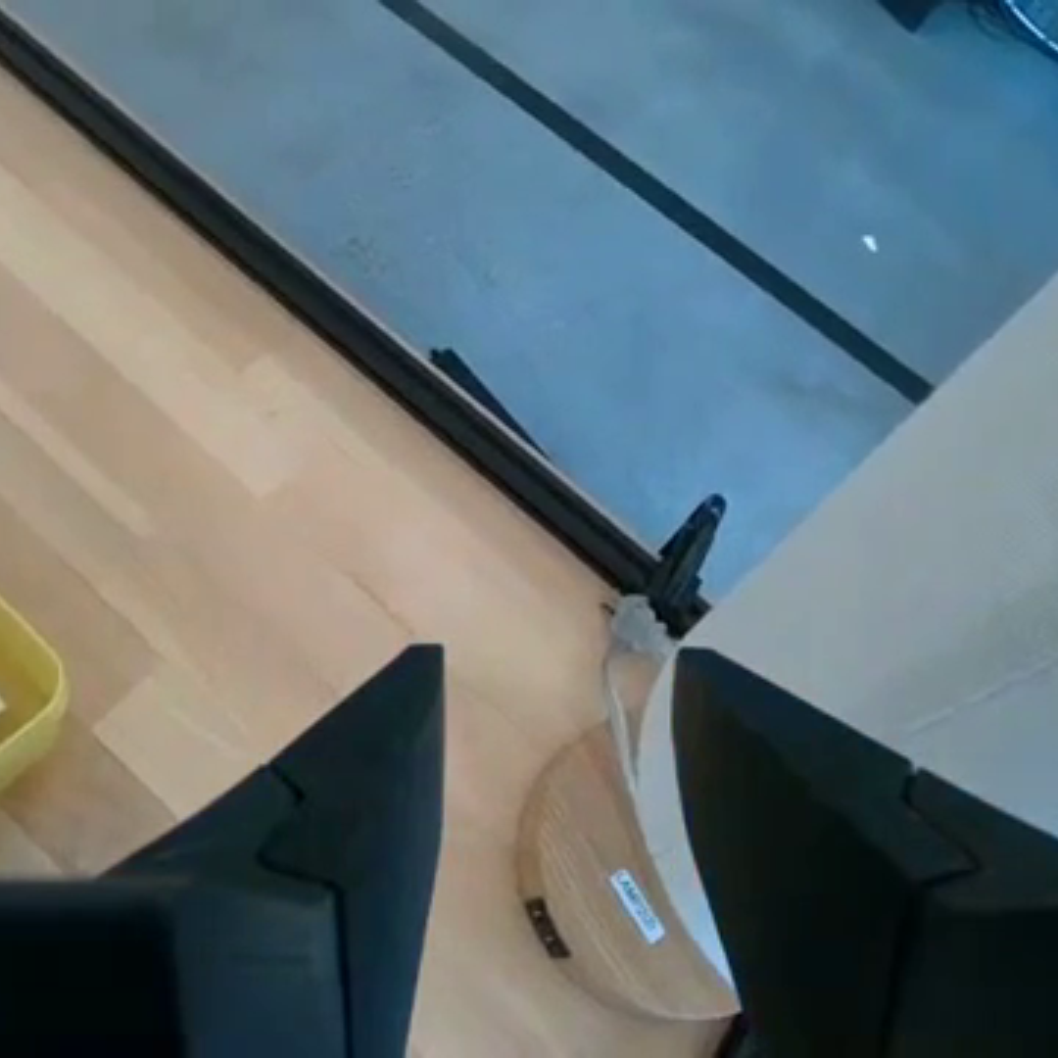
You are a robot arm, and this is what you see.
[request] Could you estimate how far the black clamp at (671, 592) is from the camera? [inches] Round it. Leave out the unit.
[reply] 20
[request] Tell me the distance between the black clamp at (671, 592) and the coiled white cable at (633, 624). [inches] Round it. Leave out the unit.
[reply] 1
